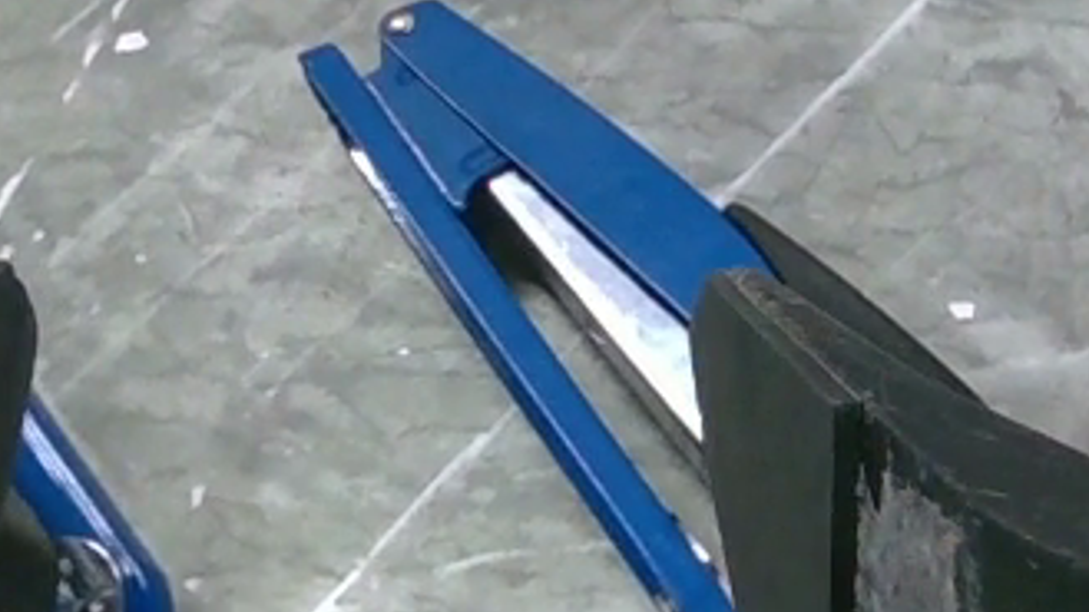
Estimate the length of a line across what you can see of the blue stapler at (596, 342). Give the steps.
Real size ~ 5.1 cm
Edges: (514, 399), (746, 240)
Size in the image = sqrt((746 - 514)**2 + (399 - 240)**2) = 281 px
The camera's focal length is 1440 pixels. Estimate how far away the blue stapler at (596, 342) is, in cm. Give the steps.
Depth = focal length * real size / size in the image = 1440 * 5.1 / 281 = 26.1 cm
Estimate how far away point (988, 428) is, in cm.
9.8
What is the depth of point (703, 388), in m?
0.141
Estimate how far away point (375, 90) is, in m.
0.297
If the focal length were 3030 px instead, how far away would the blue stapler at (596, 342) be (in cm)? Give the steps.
Depth = focal length * real size / size in the image = 3030 * 5.1 / 281 = 55.0 cm
